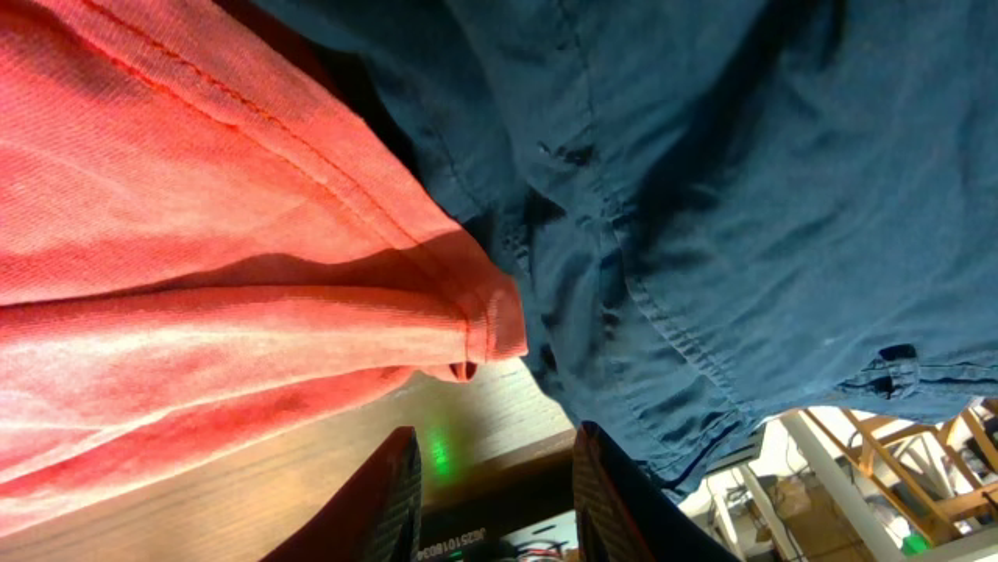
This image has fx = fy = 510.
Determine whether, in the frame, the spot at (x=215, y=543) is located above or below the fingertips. The spot at (x=215, y=543) appears below the fingertips in the frame.
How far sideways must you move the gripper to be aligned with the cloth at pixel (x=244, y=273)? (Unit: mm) I'd say 71 millimeters to the left.
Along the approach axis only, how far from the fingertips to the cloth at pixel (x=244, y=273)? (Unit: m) Something like 0.06 meters.
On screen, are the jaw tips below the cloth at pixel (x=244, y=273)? Yes.
